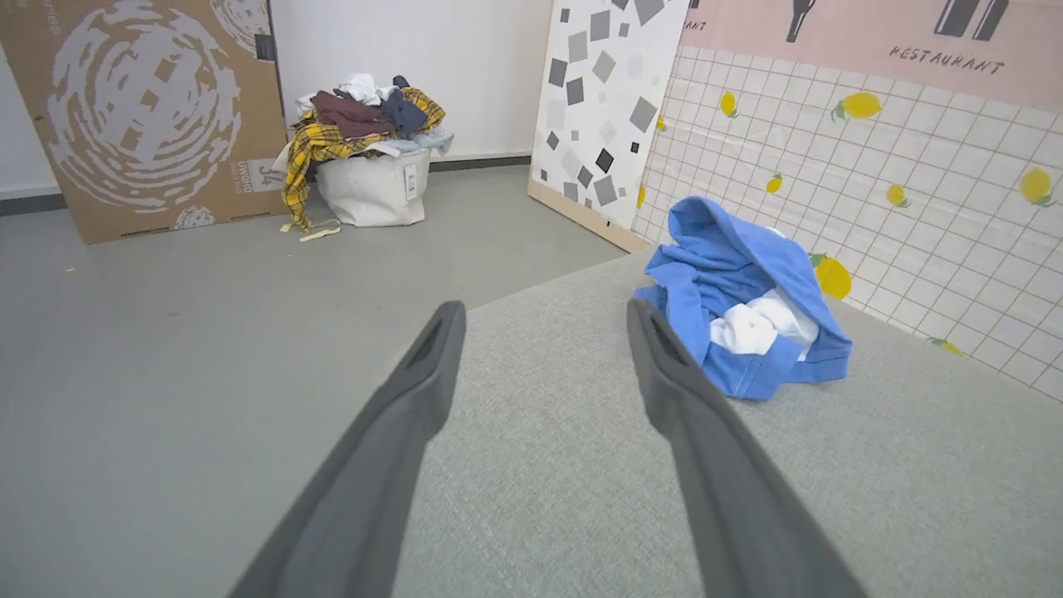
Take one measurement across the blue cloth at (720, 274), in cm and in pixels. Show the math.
Actual size ≈ 19.4 cm
Opposite edges: (669, 216), (816, 382)
Size in pixels = √((816 - 669)² + (382 - 216)²) = 222 px
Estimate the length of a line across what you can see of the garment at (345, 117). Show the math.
Actual size ≈ 22.3 cm
Opposite edges: (315, 108), (393, 131)
Size in pixels = √((393 - 315)² + (131 - 108)²) = 81 px
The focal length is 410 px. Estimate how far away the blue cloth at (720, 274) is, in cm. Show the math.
Depth = focal length × actual size / size in pixels = 410 × 19.4 / 222 = 35.8 cm
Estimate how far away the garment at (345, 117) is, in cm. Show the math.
Depth = focal length × actual size / size in pixels = 410 × 22.3 / 81 = 112.9 cm
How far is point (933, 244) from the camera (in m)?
0.775
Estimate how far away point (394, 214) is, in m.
1.347
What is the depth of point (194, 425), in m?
0.693
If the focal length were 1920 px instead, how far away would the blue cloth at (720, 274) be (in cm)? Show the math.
Depth = focal length × actual size / size in pixels = 1920 × 19.4 / 222 = 167.8 cm
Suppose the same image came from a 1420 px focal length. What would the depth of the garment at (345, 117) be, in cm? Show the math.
Depth = focal length × actual size / size in pixels = 1420 × 22.3 / 81 = 390.9 cm
